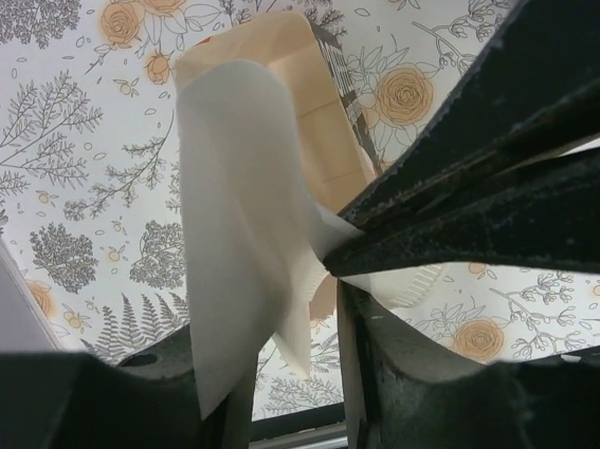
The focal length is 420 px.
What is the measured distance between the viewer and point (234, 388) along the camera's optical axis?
90 millimetres

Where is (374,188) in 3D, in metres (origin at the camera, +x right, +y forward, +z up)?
(0.013, 0.075, 0.006)

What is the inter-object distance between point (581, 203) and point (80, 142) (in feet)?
1.13

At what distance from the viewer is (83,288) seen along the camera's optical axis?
1.176ft

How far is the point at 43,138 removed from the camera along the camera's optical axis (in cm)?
32.2

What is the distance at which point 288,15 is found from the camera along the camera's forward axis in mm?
163

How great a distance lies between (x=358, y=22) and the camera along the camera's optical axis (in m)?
0.27

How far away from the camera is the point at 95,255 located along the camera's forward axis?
0.35 m

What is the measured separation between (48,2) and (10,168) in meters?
0.13

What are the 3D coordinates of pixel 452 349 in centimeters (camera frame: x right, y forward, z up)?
(12.5, 33.8, -10.3)

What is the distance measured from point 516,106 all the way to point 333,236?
49mm

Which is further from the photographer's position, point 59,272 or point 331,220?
point 59,272

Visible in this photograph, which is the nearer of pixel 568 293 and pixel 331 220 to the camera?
pixel 331 220

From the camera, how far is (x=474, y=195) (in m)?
0.06

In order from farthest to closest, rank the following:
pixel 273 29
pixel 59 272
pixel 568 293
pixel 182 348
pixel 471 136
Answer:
pixel 59 272 > pixel 568 293 > pixel 273 29 > pixel 182 348 > pixel 471 136

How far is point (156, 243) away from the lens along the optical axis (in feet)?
1.11

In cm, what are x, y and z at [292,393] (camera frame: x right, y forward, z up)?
(-0.7, 36.7, -15.1)

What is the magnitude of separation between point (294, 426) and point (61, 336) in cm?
22.9

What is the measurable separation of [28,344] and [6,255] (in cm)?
9.6

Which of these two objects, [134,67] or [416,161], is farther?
[134,67]

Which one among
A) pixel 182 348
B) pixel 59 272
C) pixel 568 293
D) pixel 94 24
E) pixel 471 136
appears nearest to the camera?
pixel 471 136

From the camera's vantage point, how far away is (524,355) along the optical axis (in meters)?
0.33

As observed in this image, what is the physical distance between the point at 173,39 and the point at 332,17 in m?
0.11
